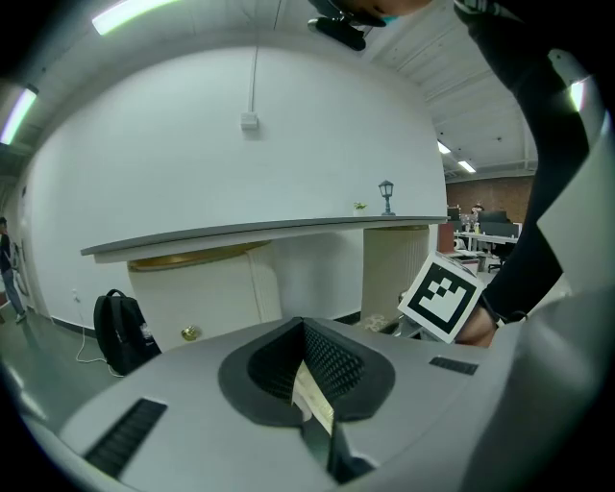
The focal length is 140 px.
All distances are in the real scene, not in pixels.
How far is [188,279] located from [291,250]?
1.966ft

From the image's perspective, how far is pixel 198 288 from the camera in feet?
0.648

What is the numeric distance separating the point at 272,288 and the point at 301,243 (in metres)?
0.454

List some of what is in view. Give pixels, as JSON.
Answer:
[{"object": "black backpack", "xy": [121, 332]}]

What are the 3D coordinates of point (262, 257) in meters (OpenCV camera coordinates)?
(-0.092, 0.024, 0.307)

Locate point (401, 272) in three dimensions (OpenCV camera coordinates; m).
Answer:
(0.354, 0.098, 0.476)

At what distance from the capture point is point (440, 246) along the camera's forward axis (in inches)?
44.39

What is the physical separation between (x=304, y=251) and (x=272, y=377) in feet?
2.407

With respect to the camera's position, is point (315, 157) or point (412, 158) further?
point (412, 158)

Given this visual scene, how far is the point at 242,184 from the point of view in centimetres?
64.5

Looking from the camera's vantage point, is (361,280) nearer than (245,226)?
No

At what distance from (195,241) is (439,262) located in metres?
0.265

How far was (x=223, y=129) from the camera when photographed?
22.22 inches

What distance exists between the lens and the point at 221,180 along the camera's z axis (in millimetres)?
613

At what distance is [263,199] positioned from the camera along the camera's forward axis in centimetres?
68.6

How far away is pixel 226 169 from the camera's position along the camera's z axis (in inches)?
24.03

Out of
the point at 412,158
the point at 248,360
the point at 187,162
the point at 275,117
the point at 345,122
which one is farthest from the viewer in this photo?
the point at 412,158

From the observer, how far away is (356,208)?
0.674m
